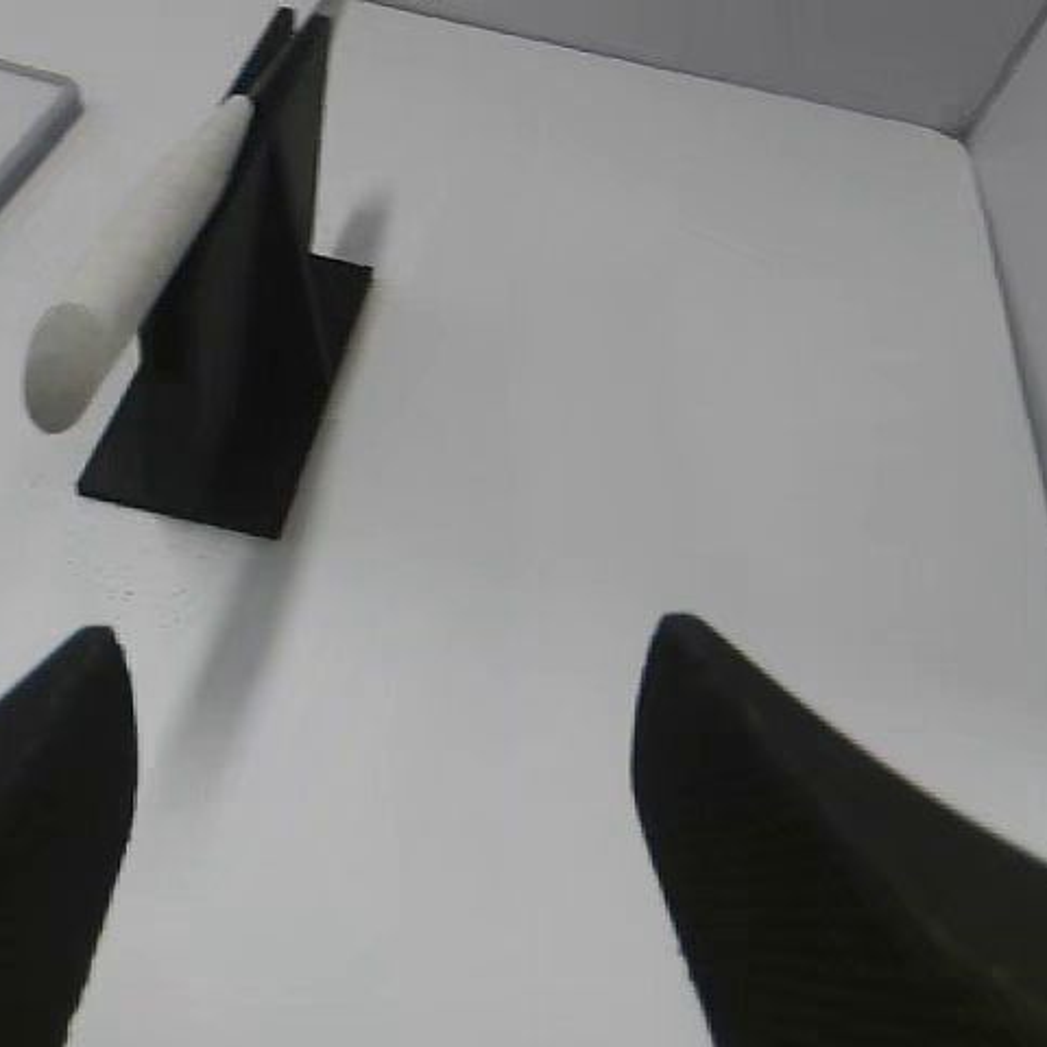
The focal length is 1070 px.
I'm about to grab the white-handled knife. How wide is it?
Answer: 0.021 metres
